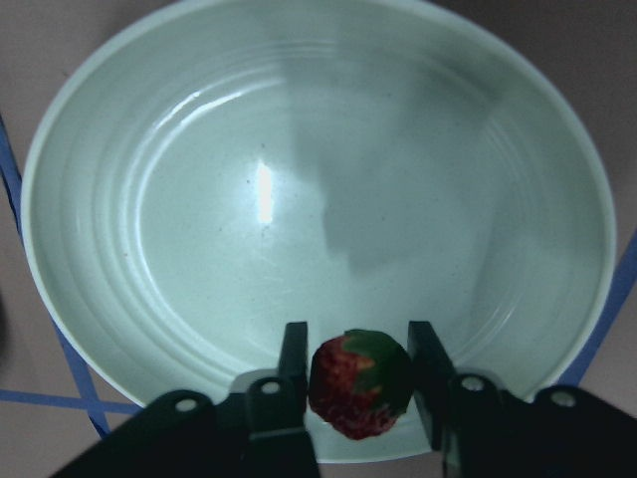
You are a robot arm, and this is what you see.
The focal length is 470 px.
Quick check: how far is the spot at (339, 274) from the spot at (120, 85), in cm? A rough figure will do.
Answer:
10 centimeters
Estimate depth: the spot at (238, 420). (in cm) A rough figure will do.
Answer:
10 centimeters
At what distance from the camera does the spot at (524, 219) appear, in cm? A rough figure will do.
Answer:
16 centimeters
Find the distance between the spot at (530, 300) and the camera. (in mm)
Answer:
173 millimeters
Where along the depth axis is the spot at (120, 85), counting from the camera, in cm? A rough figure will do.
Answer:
14 centimeters
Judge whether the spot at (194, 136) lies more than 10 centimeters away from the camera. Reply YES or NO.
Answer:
YES
